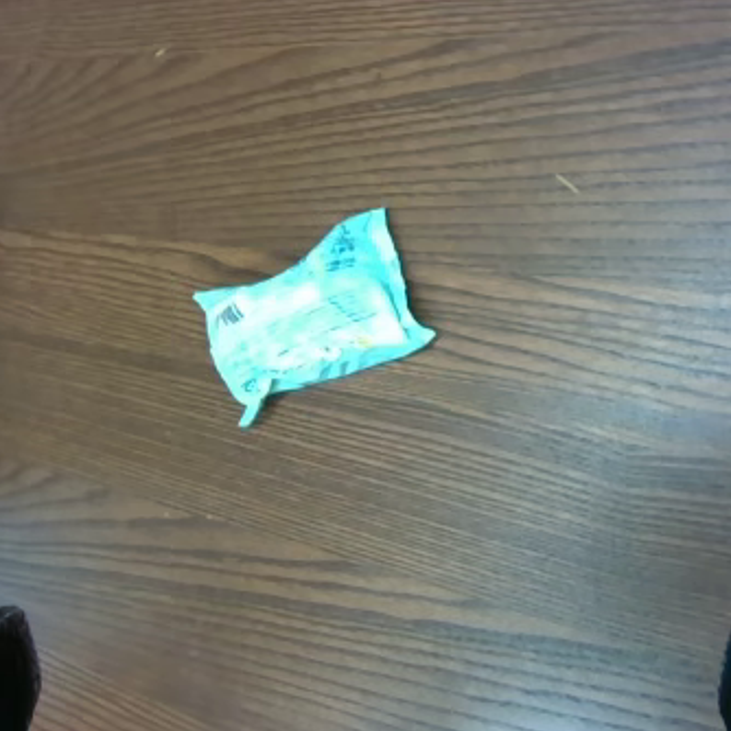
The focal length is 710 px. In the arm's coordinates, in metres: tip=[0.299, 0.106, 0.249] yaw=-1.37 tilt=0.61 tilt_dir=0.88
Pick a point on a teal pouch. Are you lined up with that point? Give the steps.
Teal pouch: at (305, 327)
Spot straight below the gripper: (601, 481)
Offset right in the image ≈ -0.141 m
Offset up in the image ≈ 0.076 m
Image right, in the arm's axes = (cos(yaw), sin(yaw)) = (cos(-1.37), sin(-1.37)) = (0.199, -0.980)
Image up, in the arm's axes = (-sin(yaw), cos(yaw)) = (0.980, 0.199)
Move = offset right × image right + offset up × image up = -0.141 × (0.199, -0.980) + 0.076 × (0.980, 0.199) = (0.046, 0.153) m
Target = tip + move = (0.299, 0.106) + (0.046, 0.153) = (0.345, 0.259) m
Distance to move = √(0.046² + 0.153²) = 0.160 m
Lined up (within 0.02 m)? 0.160 ≥ 0.02, so no
